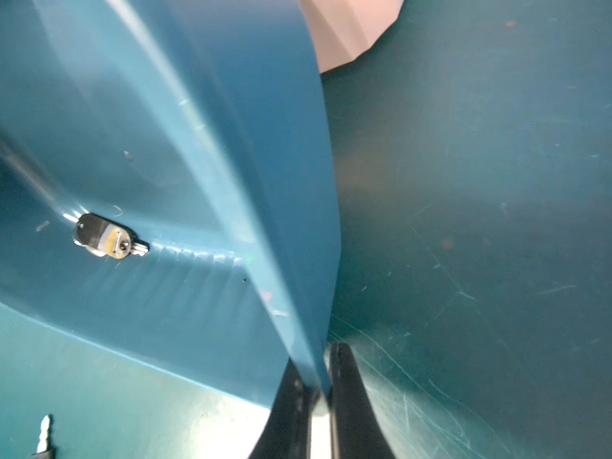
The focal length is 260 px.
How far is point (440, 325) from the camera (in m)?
0.12
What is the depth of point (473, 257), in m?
0.13
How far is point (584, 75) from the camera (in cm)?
13.0
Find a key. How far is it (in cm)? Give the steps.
Pixel: (106, 238)
Opposite edges: (75, 226), (144, 255)
Span in the image = sqrt((144 - 75)**2 + (255 - 226)**2) = 75 px
Actual span ~ 5.1 cm
Distance from the camera = focal length * actual span / span in the image = 260 * 5.1 / 75 = 17.7 cm
